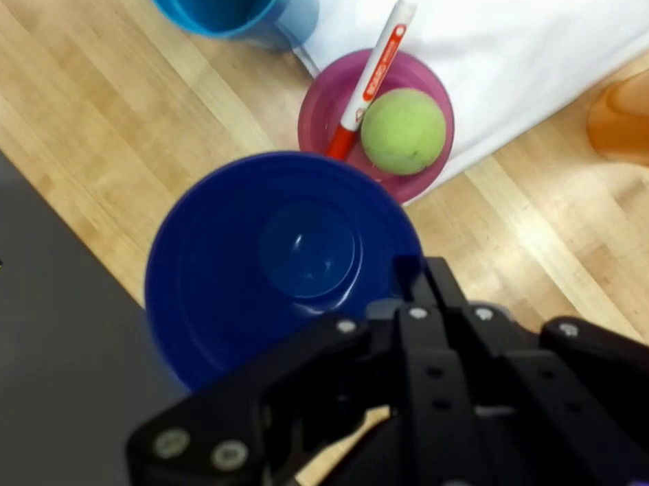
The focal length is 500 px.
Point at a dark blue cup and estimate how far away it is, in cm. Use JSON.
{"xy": [216, 266], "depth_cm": 20.2}
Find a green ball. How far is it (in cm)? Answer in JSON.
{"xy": [404, 131], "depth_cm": 36.4}
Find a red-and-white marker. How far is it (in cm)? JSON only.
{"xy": [374, 77], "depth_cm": 37.4}
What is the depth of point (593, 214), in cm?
42.8
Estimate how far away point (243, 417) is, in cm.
8.9
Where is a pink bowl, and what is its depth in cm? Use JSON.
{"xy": [319, 125], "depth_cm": 40.6}
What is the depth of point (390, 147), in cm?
37.0
